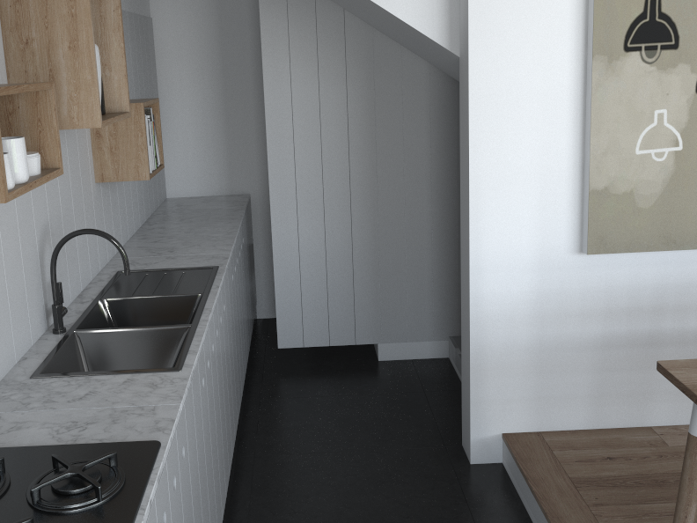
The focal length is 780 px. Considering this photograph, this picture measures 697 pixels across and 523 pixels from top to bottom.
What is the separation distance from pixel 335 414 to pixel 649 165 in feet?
6.24

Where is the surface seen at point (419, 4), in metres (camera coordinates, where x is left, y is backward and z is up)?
(-0.29, -3.15, 1.05)

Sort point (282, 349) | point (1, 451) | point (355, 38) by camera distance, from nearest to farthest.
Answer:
point (1, 451), point (355, 38), point (282, 349)

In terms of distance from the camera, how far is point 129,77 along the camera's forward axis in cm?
416

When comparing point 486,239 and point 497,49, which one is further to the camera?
point 486,239

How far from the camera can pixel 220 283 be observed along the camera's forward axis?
3.19 m

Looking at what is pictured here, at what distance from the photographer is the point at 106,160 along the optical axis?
336cm

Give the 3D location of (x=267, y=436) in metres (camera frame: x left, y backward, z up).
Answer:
(0.39, -3.80, -0.84)

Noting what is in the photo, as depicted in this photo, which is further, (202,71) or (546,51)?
(202,71)

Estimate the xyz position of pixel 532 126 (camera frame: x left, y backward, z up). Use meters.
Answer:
(-0.74, -3.15, 0.54)

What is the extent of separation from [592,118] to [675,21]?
0.47m

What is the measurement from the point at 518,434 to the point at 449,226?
4.56 feet

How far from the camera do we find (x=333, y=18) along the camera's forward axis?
4139 millimetres

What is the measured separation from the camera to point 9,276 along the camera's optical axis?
92.6 inches

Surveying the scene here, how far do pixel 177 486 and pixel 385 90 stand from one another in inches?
110

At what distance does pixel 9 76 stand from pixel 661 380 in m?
2.87

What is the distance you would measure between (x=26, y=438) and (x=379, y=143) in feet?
9.26

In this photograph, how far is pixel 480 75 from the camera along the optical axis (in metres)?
3.08

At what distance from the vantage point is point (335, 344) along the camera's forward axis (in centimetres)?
462

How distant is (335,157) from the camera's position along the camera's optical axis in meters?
4.34

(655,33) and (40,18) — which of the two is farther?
(655,33)

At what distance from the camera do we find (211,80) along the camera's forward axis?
5.02 metres

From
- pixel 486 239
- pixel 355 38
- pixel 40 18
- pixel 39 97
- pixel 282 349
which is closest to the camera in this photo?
pixel 39 97
